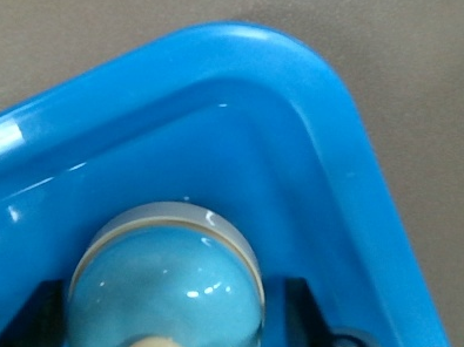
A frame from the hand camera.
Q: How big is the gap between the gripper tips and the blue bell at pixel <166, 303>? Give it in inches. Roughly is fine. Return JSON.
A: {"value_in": 2}
